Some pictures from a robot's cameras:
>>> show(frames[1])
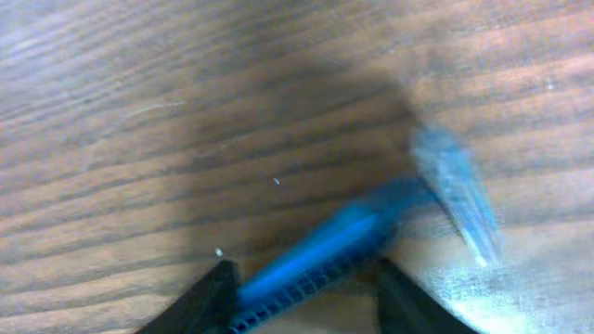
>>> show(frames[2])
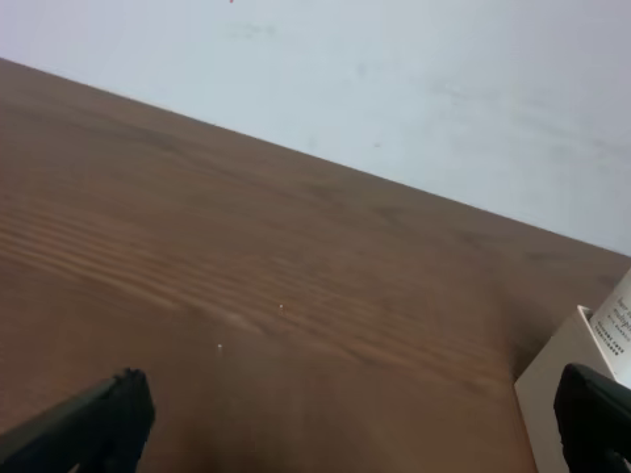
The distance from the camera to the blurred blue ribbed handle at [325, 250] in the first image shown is 3 inches.
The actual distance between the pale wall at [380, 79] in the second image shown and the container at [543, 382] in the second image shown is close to 16 inches.
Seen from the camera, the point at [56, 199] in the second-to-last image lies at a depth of 5 inches.
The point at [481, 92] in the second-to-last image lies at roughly 4 inches from the camera.
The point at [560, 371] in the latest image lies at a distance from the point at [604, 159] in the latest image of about 16 inches.
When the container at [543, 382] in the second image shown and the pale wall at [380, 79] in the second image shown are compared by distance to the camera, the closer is the container.
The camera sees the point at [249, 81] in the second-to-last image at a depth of 4 inches.
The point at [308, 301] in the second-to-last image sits 4 inches from the camera.
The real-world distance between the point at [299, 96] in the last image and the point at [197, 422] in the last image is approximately 17 inches.
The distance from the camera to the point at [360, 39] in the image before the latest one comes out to 4 inches.
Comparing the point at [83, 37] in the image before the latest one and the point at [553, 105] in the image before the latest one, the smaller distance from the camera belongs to the point at [553, 105] in the image before the latest one.
